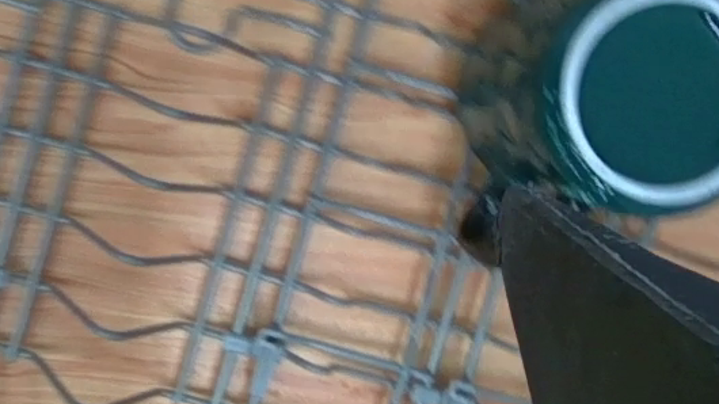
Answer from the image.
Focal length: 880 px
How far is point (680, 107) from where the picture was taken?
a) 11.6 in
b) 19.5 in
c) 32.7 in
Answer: a
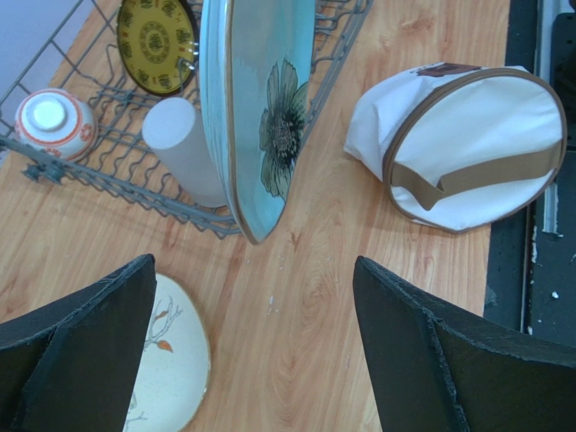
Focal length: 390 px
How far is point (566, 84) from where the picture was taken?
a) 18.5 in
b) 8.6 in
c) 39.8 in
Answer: a
